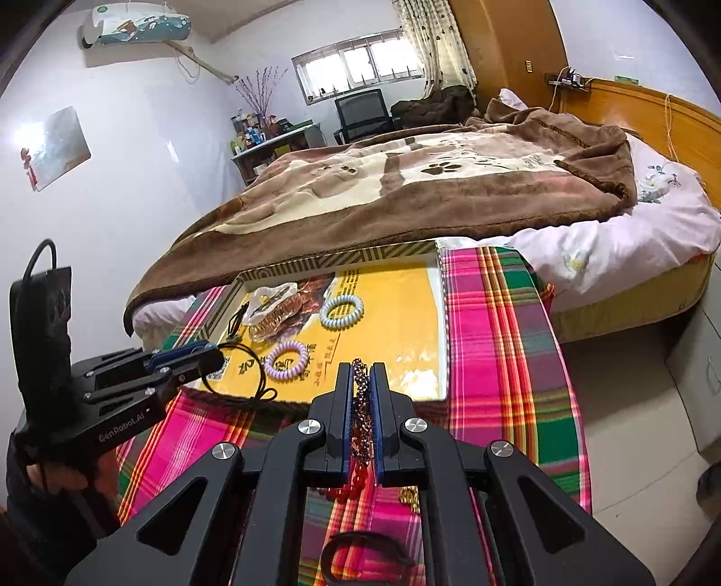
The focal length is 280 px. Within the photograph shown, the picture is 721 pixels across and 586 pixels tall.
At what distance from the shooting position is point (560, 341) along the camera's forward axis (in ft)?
1.577

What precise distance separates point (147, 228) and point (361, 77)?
218.9 cm

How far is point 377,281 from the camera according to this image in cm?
37.1

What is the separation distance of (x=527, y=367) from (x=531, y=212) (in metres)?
0.447

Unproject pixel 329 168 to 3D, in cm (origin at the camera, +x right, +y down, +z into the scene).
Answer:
(-12.4, -56.8, 107.6)

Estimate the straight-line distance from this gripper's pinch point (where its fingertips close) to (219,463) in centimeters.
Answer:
8.1

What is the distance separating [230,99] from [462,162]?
2.468 m

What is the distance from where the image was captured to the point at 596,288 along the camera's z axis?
38.0cm

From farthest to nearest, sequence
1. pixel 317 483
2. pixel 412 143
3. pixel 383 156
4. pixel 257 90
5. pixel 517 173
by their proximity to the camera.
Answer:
1. pixel 257 90
2. pixel 412 143
3. pixel 383 156
4. pixel 517 173
5. pixel 317 483

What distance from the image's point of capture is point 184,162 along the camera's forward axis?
60.11 inches

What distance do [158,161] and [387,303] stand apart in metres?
1.890

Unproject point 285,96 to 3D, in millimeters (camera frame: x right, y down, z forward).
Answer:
(-692, -1948, 2016)

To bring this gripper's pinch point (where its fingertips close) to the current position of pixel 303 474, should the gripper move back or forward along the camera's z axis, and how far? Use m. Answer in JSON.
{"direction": "back", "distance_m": 0.065}

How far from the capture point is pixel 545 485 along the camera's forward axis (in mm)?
47

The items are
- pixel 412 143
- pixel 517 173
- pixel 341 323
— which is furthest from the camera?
pixel 412 143

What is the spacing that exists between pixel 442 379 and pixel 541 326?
0.124m

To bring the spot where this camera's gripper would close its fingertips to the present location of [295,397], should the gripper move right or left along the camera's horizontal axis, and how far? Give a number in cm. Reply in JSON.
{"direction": "left", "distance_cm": 6.5}

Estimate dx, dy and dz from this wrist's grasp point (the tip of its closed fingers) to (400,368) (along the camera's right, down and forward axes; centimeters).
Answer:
(4.0, 2.7, 13.4)

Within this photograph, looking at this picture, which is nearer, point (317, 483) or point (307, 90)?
point (317, 483)

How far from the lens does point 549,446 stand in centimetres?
16.0

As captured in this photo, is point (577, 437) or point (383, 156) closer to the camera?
point (577, 437)

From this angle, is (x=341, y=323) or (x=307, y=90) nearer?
(x=341, y=323)

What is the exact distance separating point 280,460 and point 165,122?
2.240 m

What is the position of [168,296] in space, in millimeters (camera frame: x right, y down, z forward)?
(-495, -16, 602)

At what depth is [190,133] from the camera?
1.547 meters

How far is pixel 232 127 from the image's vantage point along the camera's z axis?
6.668ft

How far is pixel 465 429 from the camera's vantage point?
0.653ft
